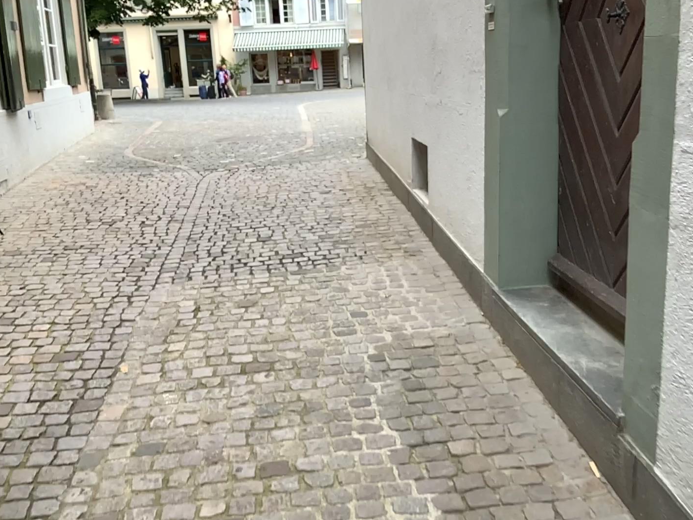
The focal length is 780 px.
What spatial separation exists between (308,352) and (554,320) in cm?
106

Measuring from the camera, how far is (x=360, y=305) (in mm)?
3953

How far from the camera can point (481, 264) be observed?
3656mm

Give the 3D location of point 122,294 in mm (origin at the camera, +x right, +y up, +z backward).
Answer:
(-1246, -191, -4345)

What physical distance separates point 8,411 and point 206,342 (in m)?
0.89

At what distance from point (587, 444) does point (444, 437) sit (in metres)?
0.47

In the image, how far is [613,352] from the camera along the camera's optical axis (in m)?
2.62

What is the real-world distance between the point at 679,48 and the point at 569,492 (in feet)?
4.24

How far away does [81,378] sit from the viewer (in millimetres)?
3310

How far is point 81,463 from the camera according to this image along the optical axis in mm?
2670

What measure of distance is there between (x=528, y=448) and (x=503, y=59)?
1.65m

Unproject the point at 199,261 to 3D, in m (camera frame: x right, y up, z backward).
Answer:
(-0.92, -0.01, -4.88)

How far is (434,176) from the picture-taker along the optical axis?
483 centimetres

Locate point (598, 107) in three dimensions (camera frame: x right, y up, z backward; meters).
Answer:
(0.95, 0.57, -2.92)

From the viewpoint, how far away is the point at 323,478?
2.48 metres

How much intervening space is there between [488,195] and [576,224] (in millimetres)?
419

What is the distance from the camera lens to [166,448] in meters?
2.72

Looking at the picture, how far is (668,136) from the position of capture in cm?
188
